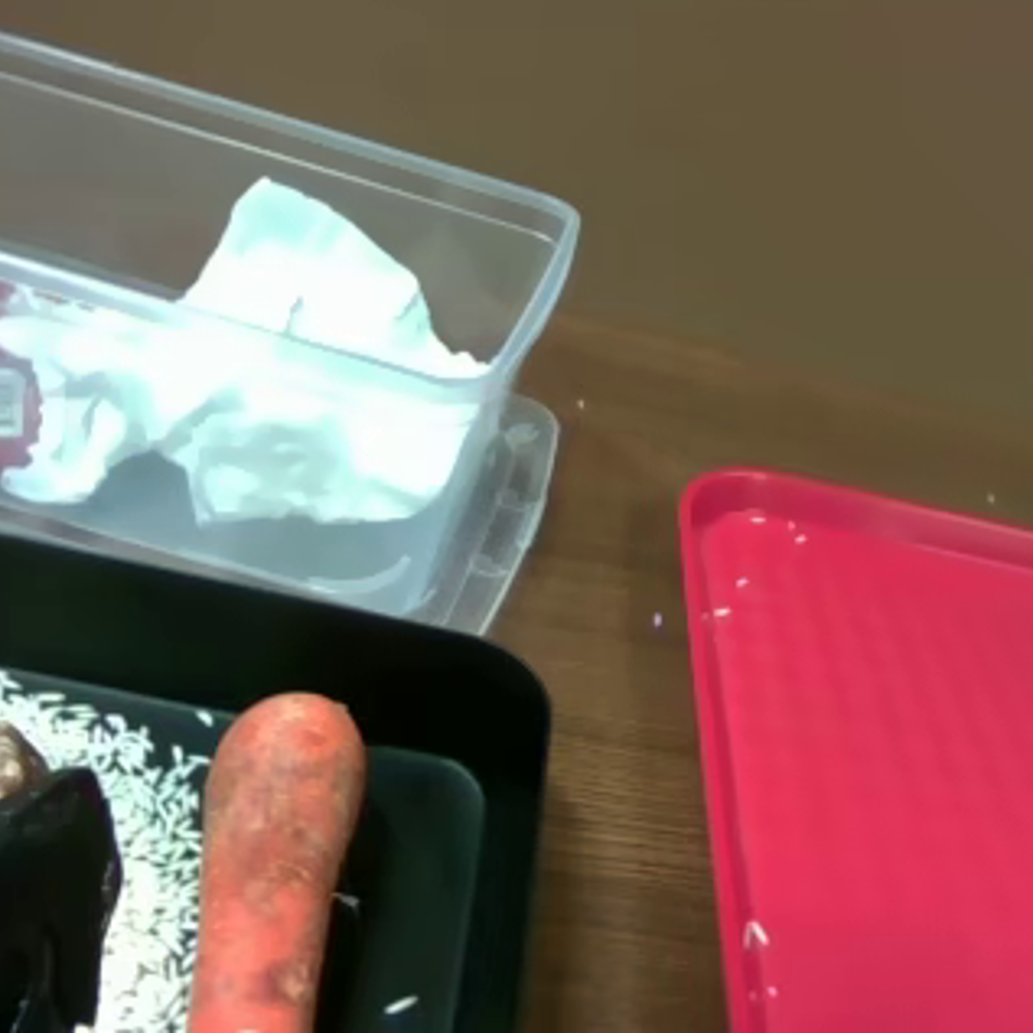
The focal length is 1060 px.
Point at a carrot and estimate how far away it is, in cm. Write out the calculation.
Location: (291, 757)
Edges: (204, 860), (341, 870)
Size in the image = sqrt((341 - 204)^2 + (870 - 860)^2) = 137 px
True size ≈ 3.1 cm
Distance = focal length * true size / size in the image = 1060 * 3.1 / 137 = 24.0 cm
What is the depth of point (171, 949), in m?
0.242
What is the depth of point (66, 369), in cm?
31.0
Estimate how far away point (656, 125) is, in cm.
56.4
